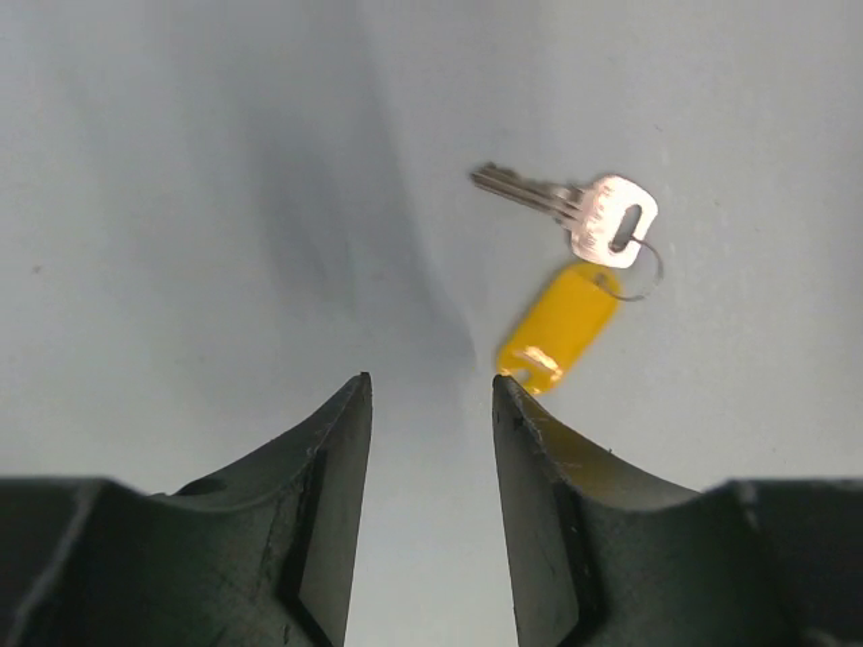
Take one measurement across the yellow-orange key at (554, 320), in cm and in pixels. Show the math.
Actual size ≈ 2.1 cm
Opposite edges: (534, 304), (585, 346)
Size in the image = √((585 − 534)² + (346 − 304)²) = 66 px
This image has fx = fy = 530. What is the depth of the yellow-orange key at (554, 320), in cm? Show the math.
Depth = focal length × actual size / size in the image = 530 × 2.1 / 66 = 16.9 cm
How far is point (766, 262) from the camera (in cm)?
15.9
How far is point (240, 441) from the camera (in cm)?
18.2
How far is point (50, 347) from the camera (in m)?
0.170
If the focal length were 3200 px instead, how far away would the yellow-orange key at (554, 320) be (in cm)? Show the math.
Depth = focal length × actual size / size in the image = 3200 × 2.1 / 66 = 101.8 cm
